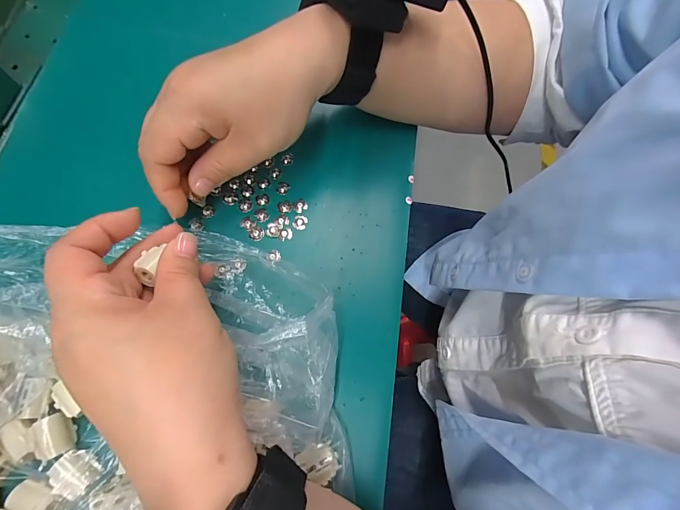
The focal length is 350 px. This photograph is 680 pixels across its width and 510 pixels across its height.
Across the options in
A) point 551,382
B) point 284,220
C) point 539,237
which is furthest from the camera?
point 284,220

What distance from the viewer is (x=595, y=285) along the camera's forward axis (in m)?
0.170

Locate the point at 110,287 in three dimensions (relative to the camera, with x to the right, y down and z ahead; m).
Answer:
(-0.098, 0.014, 0.149)

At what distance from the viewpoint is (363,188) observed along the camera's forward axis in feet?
0.844

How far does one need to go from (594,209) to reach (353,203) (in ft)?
0.464

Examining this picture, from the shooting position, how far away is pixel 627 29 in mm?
205

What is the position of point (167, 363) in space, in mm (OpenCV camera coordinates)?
(-66, 42, 134)

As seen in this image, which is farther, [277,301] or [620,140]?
[277,301]

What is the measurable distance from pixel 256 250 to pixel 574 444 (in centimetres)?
19.2

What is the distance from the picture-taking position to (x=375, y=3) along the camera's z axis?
17.9cm

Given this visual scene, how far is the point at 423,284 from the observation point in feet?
1.507

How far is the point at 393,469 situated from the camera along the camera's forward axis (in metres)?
0.389

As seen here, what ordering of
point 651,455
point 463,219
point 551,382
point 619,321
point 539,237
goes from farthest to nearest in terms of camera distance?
point 463,219
point 539,237
point 551,382
point 619,321
point 651,455

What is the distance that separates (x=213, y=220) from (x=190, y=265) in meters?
0.070

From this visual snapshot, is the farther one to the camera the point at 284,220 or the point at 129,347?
the point at 284,220

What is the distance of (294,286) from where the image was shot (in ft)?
0.757

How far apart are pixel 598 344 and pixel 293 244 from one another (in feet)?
0.584

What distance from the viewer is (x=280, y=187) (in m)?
0.257

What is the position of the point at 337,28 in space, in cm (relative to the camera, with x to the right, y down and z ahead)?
(-0.2, -12.6, 19.5)

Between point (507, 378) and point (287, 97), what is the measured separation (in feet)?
0.765

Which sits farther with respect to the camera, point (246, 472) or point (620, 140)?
point (620, 140)

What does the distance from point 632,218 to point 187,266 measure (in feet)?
0.703

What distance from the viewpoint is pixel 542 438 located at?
17.3 cm
